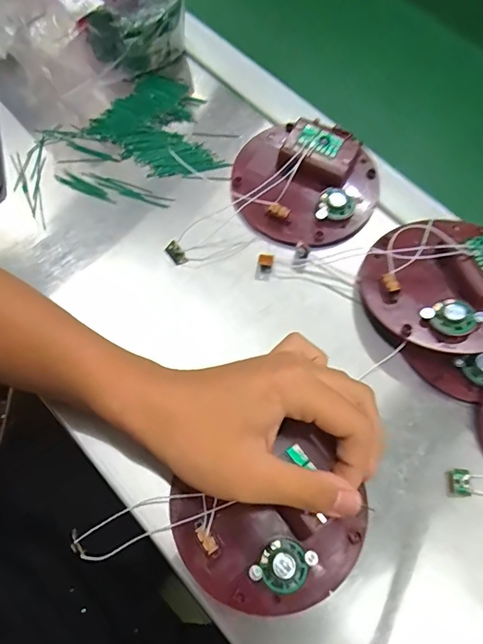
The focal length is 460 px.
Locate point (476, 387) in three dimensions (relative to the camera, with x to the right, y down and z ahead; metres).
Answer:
(0.164, 0.046, 0.320)

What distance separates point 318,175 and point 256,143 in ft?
0.211

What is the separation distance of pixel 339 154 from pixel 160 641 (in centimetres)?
41.9

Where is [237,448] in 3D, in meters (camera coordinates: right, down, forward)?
(-0.002, 0.066, 0.239)

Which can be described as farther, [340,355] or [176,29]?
[176,29]

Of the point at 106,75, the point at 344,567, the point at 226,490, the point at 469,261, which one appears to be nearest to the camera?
the point at 226,490

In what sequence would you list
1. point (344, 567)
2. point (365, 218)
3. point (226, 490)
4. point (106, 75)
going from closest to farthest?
1. point (226, 490)
2. point (344, 567)
3. point (365, 218)
4. point (106, 75)

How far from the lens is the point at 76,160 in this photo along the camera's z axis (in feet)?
1.320

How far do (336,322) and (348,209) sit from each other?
0.095 m

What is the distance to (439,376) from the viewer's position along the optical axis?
322mm

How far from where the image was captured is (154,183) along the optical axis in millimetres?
397

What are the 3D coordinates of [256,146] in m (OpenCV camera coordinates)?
(0.013, -0.152, 0.397)

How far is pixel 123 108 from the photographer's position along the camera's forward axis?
1.369 feet

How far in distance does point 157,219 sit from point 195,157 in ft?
0.236

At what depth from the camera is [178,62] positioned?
0.451 meters

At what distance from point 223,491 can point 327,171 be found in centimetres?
26.7

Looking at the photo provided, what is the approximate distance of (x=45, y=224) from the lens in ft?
1.237

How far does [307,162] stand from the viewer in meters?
0.376

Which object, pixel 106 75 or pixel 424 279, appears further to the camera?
pixel 106 75

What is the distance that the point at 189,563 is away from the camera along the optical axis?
276mm

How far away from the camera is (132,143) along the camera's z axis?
0.405 metres

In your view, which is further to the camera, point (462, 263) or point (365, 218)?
point (365, 218)

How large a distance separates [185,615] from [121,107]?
44.1cm
